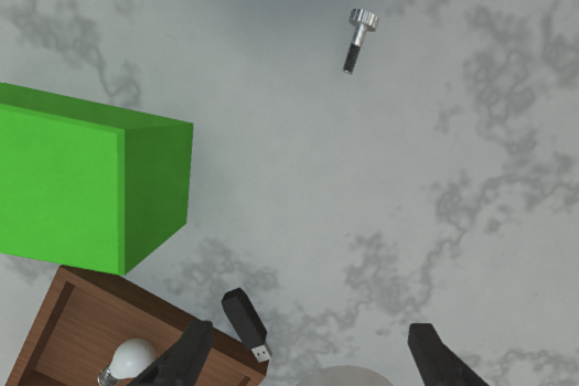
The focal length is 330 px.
Determine the axial distance between the fingertips and the bolt at (361,25). Reply in plain English.
43 mm in the pointing direction.
Exercise: find the lateral displacement from the fingertips to the bolt at (361,25). Reply in plain English.
Best guess: 20 mm right.
from the fingertips, is the plug at (246,323) under 80 mm away
Return a boolean.
true
My camera shows the block at (70,178); should I move up or down in this frame to point straight at it? Reply in plain English.
That's a move up.
Find the distance between the block at (70,178) and the camera. Reply in plain English.
Its depth is about 105 mm.
How far does the TCP still need to travel forward to reach the level of the bulb at (127,362)? Reply in plain English.
Close to 33 mm.
Estimate the left/right move needed to align the gripper with the bulb at (127,362). Reply in plain English.
Roughly 100 mm left.
Distance and direction, both horizontal and vertical, from the gripper's aim to the tray at (92,340)? Reply in plain English.
133 mm left and 44 mm down should do it.
